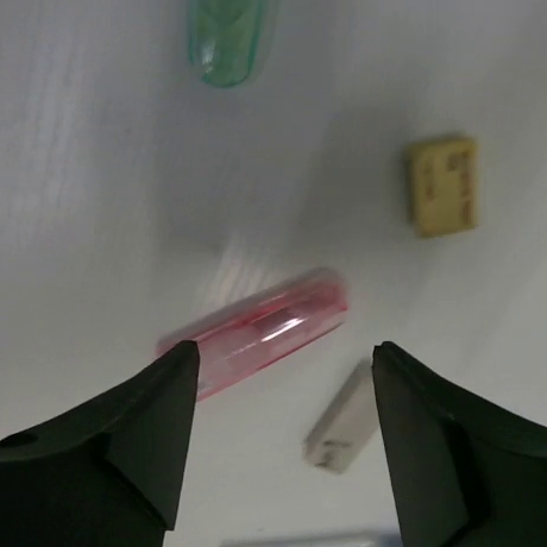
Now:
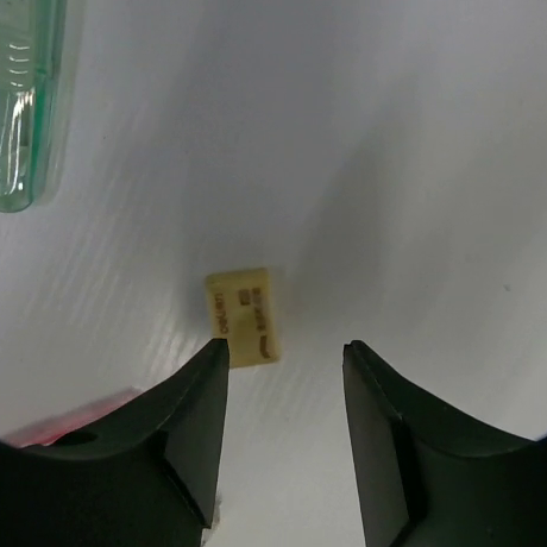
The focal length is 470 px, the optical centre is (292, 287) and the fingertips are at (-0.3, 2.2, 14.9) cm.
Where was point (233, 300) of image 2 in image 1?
[441, 165]
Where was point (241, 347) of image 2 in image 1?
[442, 215]
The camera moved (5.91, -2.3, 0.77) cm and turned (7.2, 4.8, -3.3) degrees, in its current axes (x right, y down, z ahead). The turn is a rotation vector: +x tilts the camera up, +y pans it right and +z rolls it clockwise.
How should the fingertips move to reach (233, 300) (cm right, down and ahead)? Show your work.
In image 1: (441, 165)
Lens distortion: small
Without the rotation = (441, 165) rotated by (-7.2, -4.8, 3.3) degrees = (401, 236)
Disparity in x = 401 − 233 = 168 px
Pixels from centre = 401 − 292 = 109 px
Depth = (focal length × move right − pixels from centre × move ahead) / disparity = (470 × 5.91 − 109 × 0.77) / 168 = (2777.7 − 83.93) / 168 = 2693.77 / 168 = 16.0 cm
Right of the camera = (x − centre x) × depth / focal length = (233 − 292) × 16.0 / 470 = -2.0 cm
Down from the camera = (y − centre y) × depth / focal length = (300 − 287) × 16.0 / 470 = 0.4 cm
Offset = (right, down, depth) − fingertips = (-2.0, 0.4, 16.0) − (-0.3, 2.2, 14.9) = (-1.7, -1.8, 1.1) cm
Is that point where the fingertips would close? no
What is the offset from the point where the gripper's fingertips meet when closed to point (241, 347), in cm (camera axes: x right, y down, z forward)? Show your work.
In image 1: (442, 215)
Lens distortion: small
Without the rotation = (442, 215) rotated by (-7.2, -4.8, 3.3) degrees = (400, 283)
Disparity in x = 400 − 241 = 159 px
Pixels from centre = 400 − 292 = 108 px
Depth = (focal length × move right − pixels from centre × move ahead) / disparity = (470 × 5.91 − 108 × 0.77) / 159 = (2777.7 − 83.16) / 159 = 2694.54 / 159 = 16.9 cm
Right of the camera = (x − centre x) × depth / focal length = (241 − 292) × 16.9 / 470 = -1.8 cm
Down from the camera = (y − centre y) × depth / focal length = (347 − 287) × 16.9 / 470 = 2.2 cm
Offset = (right, down, depth) − fingertips = (-1.8, 2.2, 16.9) − (-0.3, 2.2, 14.9) = (-1.5, 0.0, 2.0) cm
Is that point where the fingertips would close? maybe
